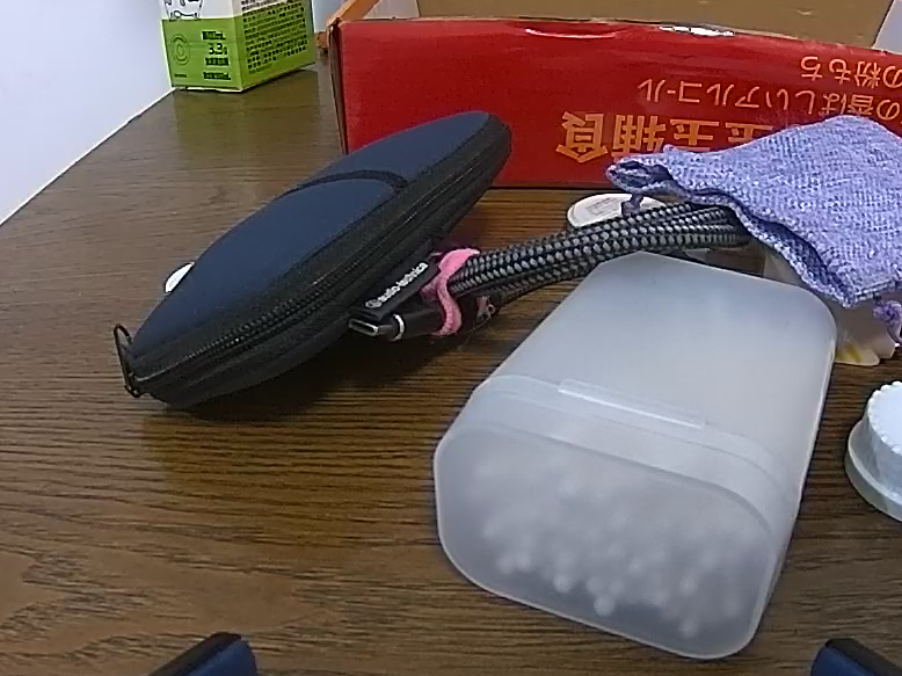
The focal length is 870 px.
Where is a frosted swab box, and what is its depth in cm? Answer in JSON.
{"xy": [630, 460], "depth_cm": 14.1}
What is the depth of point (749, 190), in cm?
21.6
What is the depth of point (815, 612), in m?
0.170
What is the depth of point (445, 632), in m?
0.166
